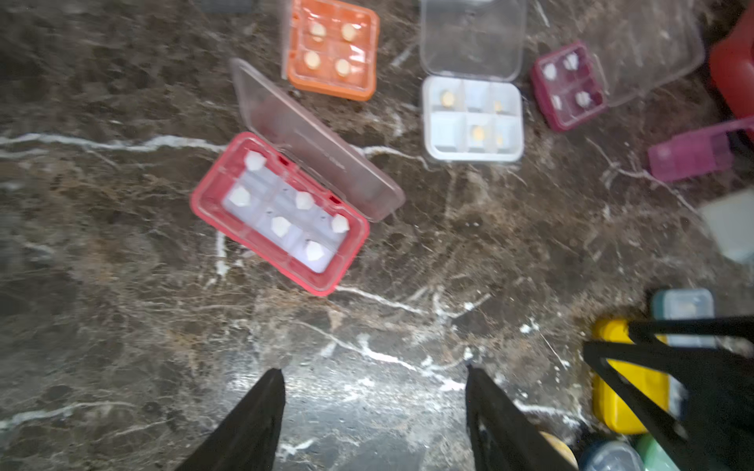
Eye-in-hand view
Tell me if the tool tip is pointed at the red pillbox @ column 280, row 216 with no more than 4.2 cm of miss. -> no
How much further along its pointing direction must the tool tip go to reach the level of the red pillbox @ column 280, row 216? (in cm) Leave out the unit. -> 12.4
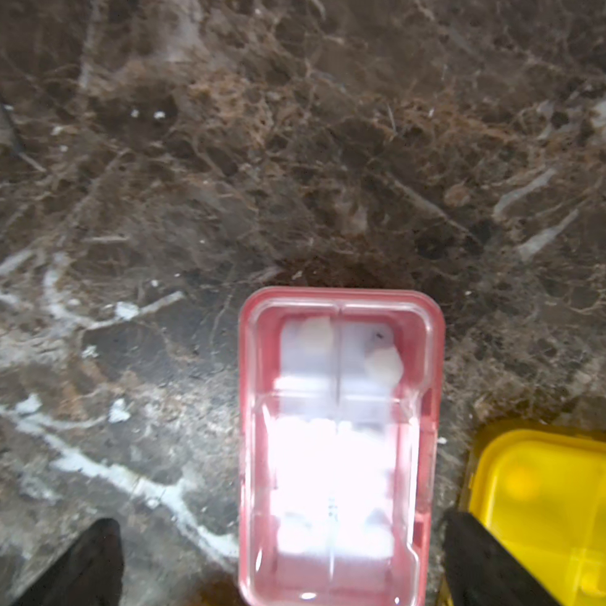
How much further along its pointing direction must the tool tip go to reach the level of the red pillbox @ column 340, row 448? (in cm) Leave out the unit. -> 4.9
